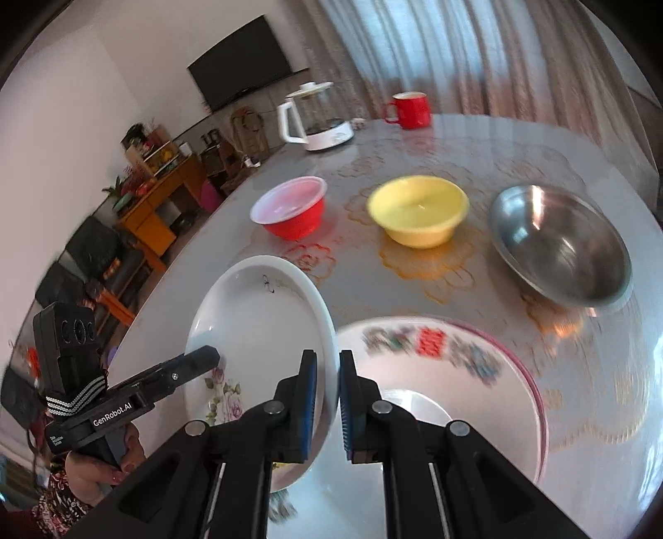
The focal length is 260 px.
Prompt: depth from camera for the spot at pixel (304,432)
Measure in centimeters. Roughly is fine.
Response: Approximately 7cm.

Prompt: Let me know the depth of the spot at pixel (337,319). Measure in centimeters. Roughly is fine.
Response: Approximately 25cm.

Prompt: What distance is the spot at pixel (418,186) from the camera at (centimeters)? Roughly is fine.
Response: Approximately 30cm.

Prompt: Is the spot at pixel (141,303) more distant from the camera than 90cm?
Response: Yep.

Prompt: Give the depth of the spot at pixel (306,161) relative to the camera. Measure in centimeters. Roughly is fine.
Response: Approximately 56cm.

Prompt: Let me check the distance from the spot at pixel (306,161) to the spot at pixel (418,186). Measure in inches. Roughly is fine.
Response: Approximately 14in.

